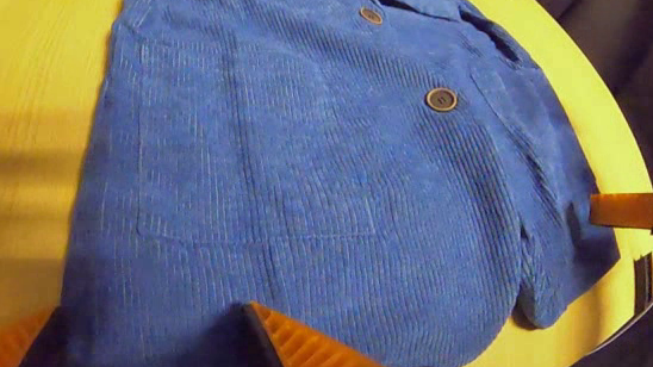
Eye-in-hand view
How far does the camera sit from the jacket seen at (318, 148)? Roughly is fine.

205 millimeters

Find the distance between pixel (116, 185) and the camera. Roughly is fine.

154 millimeters

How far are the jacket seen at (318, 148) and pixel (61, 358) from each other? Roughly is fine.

167 millimeters

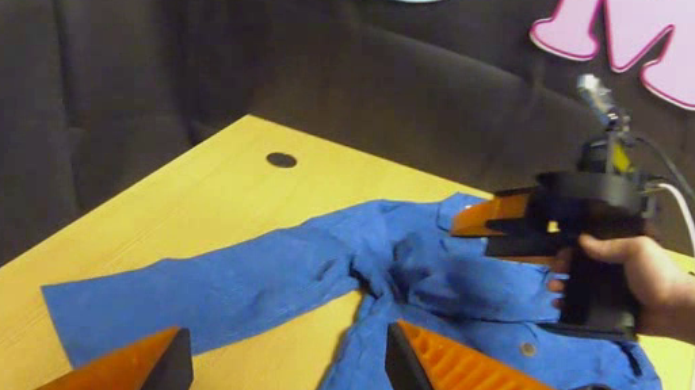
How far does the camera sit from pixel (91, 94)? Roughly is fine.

675 millimeters

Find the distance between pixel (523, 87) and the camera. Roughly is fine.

689 millimeters

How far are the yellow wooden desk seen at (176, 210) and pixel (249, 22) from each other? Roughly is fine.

415 millimeters

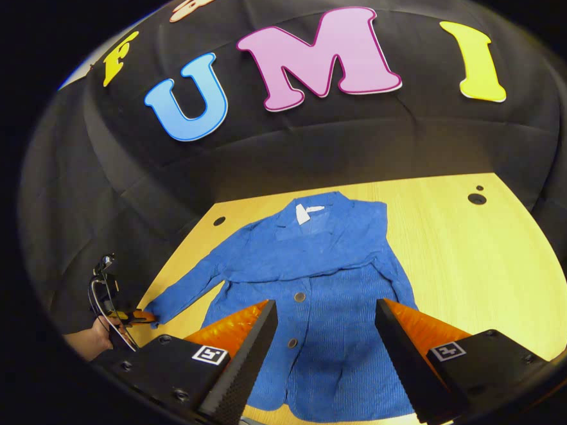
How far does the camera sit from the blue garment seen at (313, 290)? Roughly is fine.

340 millimeters

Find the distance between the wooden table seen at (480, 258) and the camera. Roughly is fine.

237 millimeters

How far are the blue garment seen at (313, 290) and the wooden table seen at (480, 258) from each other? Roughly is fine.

332 millimeters

